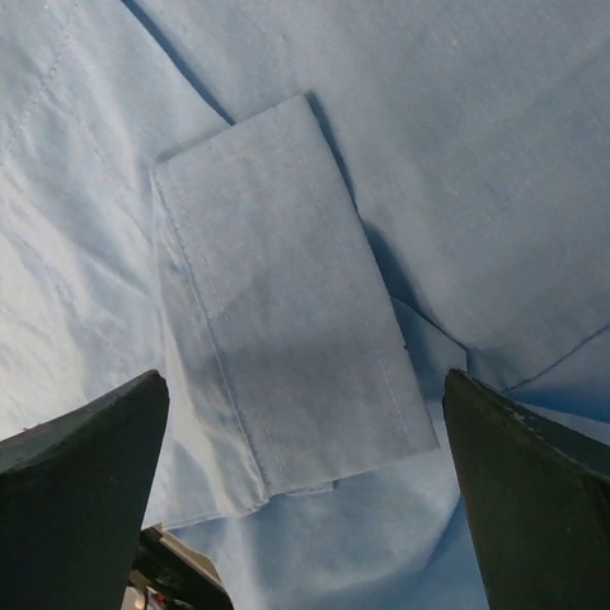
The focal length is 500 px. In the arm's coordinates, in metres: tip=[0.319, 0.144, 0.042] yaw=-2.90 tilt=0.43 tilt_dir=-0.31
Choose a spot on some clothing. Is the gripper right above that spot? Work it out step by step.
Clothing: pixel (245, 200)
Going straight down, the gripper lands at: (309, 369)
Gap right in the picture: about -0.028 m
Gap up in the picture: about 0.043 m
Picture right, in the arm's axes = (cos(yaw), sin(yaw)) = (cos(-2.90), sin(-2.90)) = (-0.971, -0.239)
Picture up, in the arm's axes = (-sin(yaw), cos(yaw)) = (0.239, -0.971)
Move = gap right * picture right + gap up * picture up = -0.028 * (-0.971, -0.239) + 0.043 * (0.239, -0.971) = (0.037, -0.035) m
Target = tip + move = (0.319, 0.144) + (0.037, -0.035) = (0.356, 0.109) m
Distance to move = sqrt(0.037^2 + (-0.035)^2) = 0.051 m
Lined up (within 0.02 m)? 0.051 >= 0.02, so no
